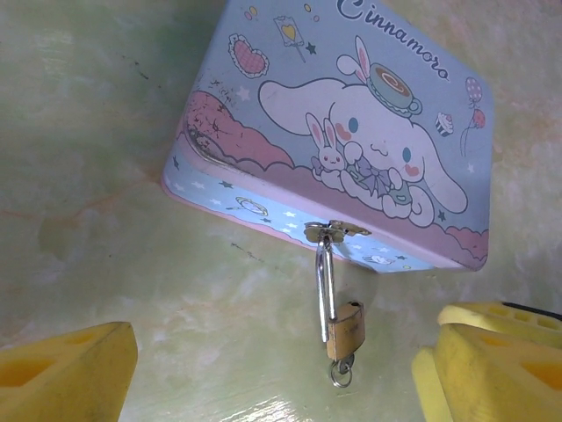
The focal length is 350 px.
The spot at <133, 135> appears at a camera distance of 189 mm.
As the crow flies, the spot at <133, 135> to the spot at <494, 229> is 318 mm.
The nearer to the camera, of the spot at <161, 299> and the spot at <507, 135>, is the spot at <161, 299>.
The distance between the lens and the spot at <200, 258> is 193 mm.
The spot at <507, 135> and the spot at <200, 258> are 353 mm apart.
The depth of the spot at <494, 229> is 322 mm.
